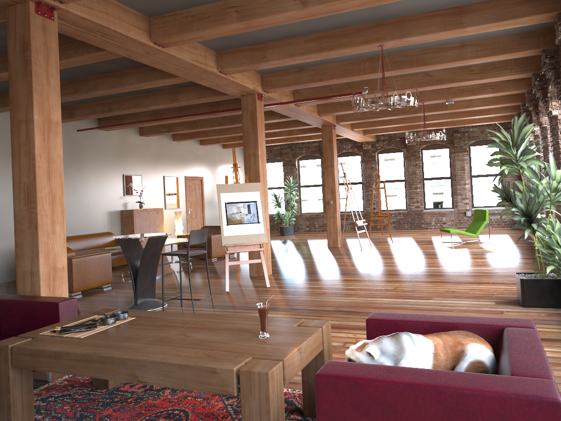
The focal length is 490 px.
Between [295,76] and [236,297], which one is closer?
[236,297]

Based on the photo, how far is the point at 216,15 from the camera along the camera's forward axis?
5095mm

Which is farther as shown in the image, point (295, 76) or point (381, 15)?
point (295, 76)

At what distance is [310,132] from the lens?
45.9 ft

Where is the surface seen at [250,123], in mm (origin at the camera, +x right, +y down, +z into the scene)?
(-515, -1090, 8217)

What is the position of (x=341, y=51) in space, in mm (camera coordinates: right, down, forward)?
(767, -1733, 6153)

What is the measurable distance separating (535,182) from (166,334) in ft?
14.7

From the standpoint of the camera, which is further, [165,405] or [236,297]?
[236,297]

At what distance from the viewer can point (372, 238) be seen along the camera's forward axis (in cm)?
1415

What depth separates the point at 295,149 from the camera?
58.3 feet

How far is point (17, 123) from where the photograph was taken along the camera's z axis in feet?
13.7

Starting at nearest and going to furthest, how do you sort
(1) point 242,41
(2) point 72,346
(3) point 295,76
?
(2) point 72,346 < (1) point 242,41 < (3) point 295,76

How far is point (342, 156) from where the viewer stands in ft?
56.6

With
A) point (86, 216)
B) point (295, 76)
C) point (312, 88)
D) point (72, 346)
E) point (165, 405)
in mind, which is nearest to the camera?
point (72, 346)

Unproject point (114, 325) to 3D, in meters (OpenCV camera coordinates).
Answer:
(-1.04, 0.86, 3.04)

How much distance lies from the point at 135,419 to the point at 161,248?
11.4 feet

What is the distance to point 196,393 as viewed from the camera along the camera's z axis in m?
3.26

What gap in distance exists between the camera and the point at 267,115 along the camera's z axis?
445 inches

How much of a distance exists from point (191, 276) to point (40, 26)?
5369mm

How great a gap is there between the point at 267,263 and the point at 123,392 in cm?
494

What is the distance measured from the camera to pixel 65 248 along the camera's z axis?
433 centimetres

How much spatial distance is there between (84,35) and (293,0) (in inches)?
86.7

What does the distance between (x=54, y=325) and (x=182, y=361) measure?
130 cm
